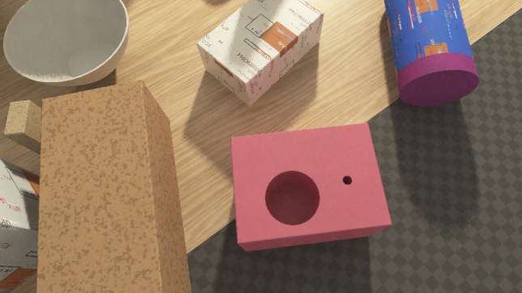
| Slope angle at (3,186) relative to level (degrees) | 90 |
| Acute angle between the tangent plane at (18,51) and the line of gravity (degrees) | 23 |
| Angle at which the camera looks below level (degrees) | 70 |
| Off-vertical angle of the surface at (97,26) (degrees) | 38 |
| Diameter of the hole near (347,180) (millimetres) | 6 |
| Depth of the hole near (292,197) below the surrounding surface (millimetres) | 34 |
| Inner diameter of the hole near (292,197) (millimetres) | 34 |
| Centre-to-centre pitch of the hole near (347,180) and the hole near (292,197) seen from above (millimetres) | 36 |
